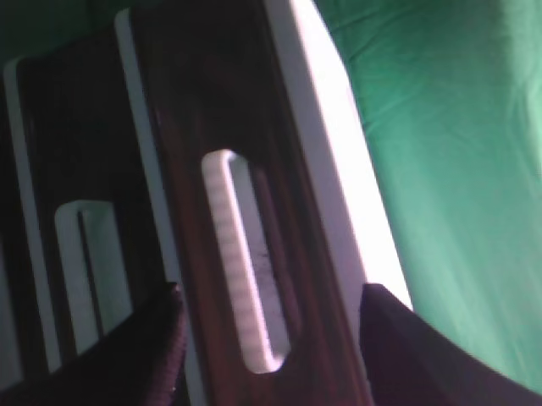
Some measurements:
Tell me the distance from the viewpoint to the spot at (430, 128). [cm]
41.2 centimeters
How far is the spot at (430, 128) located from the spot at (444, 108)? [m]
0.023 meters
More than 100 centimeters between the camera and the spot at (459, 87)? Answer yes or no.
no
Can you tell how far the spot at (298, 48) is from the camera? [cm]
20.6 centimeters
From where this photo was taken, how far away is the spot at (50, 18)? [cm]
46.1 centimeters
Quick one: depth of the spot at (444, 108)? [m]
0.411 meters
